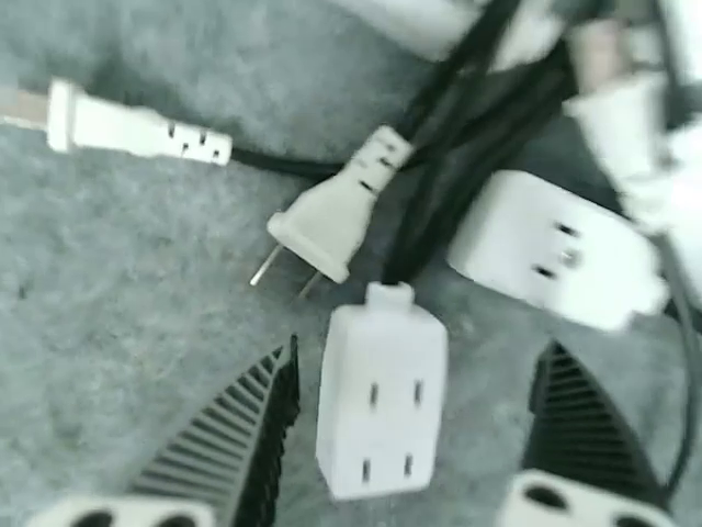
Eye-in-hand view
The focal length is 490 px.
depth from camera for pixel <513, 134>
Answer in mm. Leave out the unit. -> 134
Estimate depth: pixel <282, 497>. Answer in mm. Leave out the unit. -> 152
Report the depth value at pixel <465, 334>. Answer in mm. Leave out the unit. -> 148
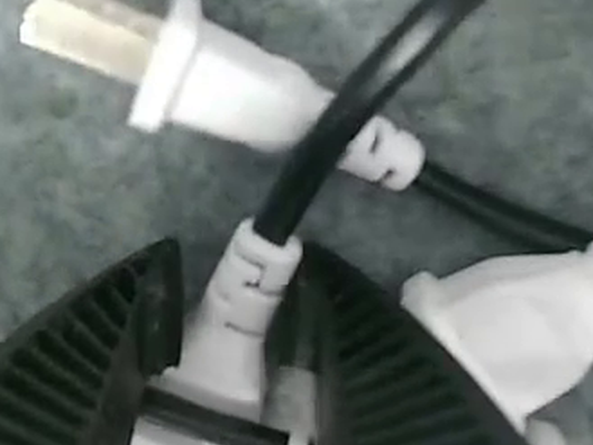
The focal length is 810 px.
depth from camera for pixel <460, 33>
Answer in mm. Leave out the unit. -> 108
Estimate depth: pixel <415, 98>. Answer in mm. Leave out the unit. -> 111
Report the depth value at pixel <96, 321>. Answer in mm. Leave out the unit. -> 108
